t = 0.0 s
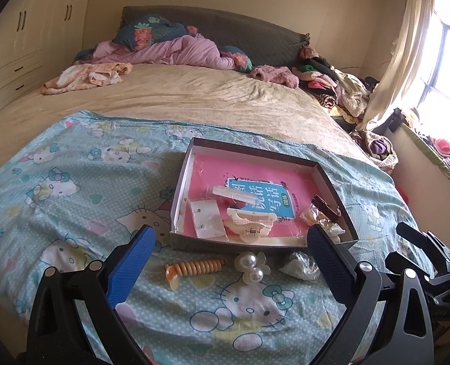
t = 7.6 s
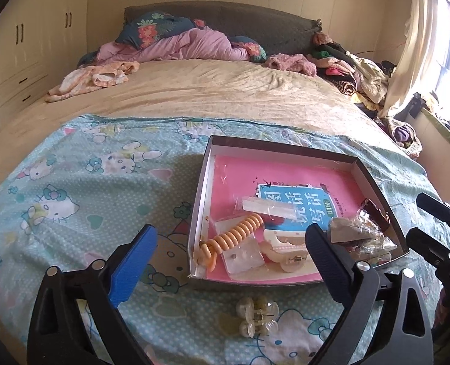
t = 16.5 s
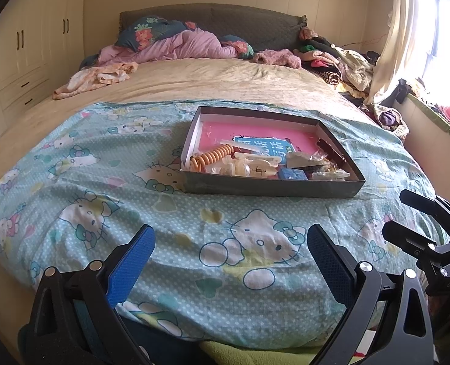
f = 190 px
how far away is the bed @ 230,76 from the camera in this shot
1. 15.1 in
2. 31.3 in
2
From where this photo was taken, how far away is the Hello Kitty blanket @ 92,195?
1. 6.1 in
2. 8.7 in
2
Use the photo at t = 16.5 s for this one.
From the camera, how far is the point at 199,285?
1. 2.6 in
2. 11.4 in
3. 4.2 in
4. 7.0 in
4
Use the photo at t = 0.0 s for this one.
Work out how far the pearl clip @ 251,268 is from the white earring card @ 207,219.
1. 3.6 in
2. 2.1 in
1
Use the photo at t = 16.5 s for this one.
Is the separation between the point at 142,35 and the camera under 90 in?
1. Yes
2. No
1
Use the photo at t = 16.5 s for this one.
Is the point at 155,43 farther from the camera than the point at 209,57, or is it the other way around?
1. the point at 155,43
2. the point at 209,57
2
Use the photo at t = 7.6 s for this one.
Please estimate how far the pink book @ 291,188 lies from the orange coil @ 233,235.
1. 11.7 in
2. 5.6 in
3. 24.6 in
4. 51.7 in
2
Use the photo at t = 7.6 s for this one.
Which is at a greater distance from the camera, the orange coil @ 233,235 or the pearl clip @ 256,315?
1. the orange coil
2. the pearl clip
1
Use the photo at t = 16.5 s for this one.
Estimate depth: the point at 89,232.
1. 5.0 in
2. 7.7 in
2
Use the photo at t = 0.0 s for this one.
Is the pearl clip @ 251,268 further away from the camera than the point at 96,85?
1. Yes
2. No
2
